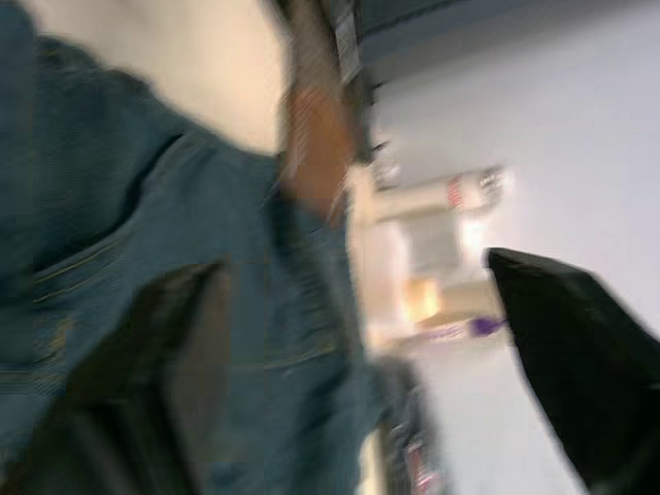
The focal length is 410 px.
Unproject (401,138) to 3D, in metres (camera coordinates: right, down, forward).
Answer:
(0.141, -0.197, 0.780)

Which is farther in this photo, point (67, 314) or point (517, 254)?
point (67, 314)

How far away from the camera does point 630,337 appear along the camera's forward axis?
6.1cm

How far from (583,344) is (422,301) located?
0.447 m

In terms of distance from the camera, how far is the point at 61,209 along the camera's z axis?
0.502 feet

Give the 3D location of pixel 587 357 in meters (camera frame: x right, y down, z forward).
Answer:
(0.042, 0.019, 0.065)

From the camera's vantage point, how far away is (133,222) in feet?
0.611

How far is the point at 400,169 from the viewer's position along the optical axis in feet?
2.438

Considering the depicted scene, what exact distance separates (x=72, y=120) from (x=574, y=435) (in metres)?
0.195

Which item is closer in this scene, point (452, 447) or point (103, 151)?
point (103, 151)

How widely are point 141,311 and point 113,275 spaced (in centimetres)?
11.8

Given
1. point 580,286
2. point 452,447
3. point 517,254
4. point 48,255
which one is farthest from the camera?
point 452,447

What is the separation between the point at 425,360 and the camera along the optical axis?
1.856 feet

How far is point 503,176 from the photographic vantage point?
0.622m

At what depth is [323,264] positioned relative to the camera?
33.5cm

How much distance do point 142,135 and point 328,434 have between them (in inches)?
8.51

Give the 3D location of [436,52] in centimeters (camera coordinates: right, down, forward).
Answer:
(22.6, -39.3, 84.0)

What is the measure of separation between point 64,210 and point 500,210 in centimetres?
60.2

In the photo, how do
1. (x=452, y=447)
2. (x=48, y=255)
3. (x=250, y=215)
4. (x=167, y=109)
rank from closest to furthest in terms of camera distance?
1. (x=48, y=255)
2. (x=167, y=109)
3. (x=250, y=215)
4. (x=452, y=447)

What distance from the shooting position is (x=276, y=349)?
274 millimetres

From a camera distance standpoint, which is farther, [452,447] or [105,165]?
[452,447]

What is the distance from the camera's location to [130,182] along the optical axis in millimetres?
189

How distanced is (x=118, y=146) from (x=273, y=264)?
0.463 feet
